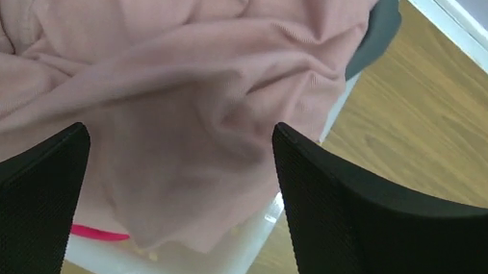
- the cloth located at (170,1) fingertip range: 5.9cm.
